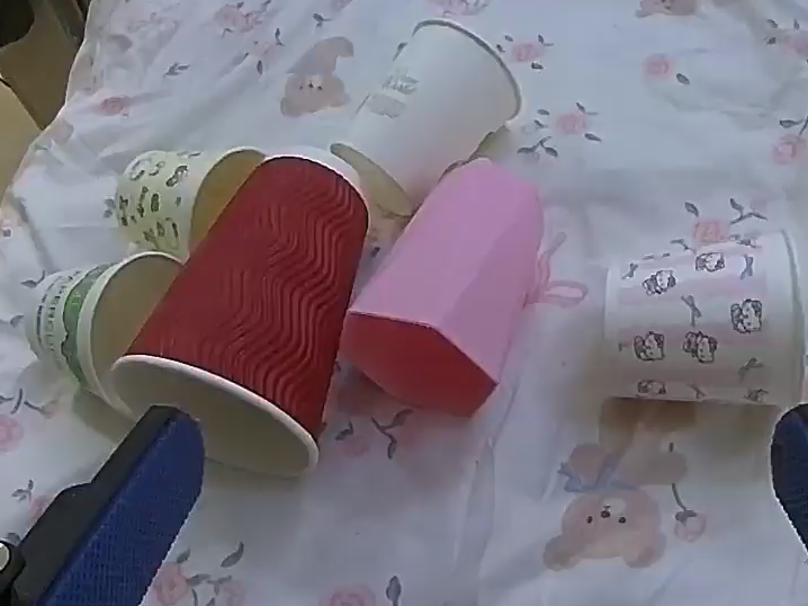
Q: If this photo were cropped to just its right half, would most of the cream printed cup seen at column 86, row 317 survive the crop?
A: no
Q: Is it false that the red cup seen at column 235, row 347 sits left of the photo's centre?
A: no
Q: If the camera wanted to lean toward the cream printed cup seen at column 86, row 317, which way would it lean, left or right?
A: left
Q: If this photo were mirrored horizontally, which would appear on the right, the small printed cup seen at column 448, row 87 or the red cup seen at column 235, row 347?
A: the red cup
